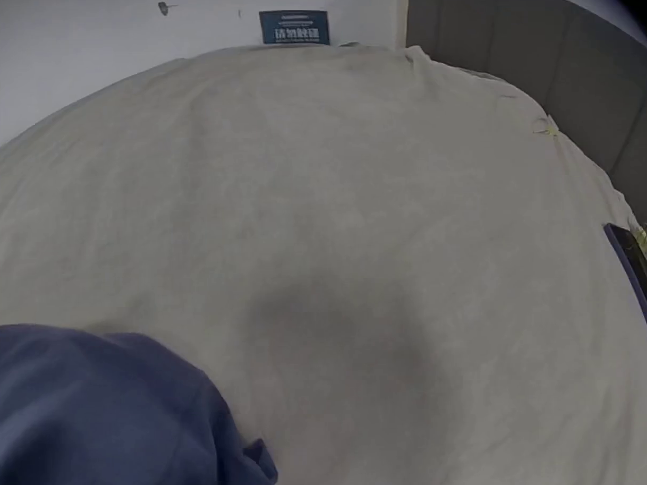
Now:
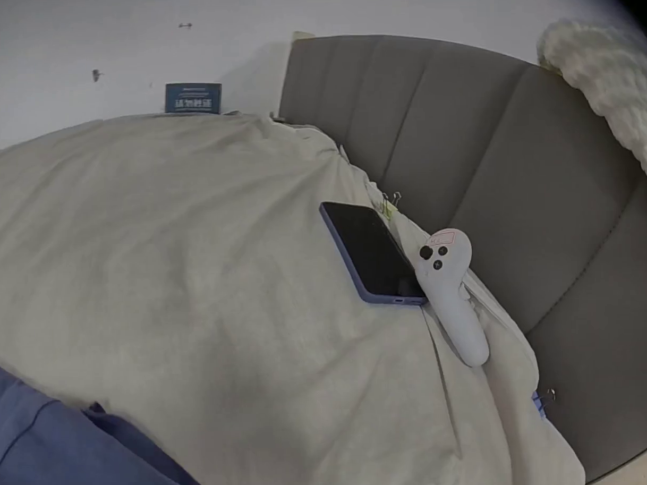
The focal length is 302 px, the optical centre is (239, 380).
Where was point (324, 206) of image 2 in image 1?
[612, 233]
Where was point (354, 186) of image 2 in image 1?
[605, 194]
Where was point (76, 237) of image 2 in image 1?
[409, 260]
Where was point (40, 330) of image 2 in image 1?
out of view
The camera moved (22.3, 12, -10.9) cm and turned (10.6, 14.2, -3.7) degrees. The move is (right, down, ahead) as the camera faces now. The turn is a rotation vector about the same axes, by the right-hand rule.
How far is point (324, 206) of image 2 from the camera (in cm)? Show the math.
Match in image 1: (612, 233)
Lens distortion: too large to triangulate
Depth by eye: about 31.7 cm
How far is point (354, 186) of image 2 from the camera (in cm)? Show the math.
Match in image 1: (605, 194)
Lens distortion: too large to triangulate
Depth by eye: about 34.8 cm
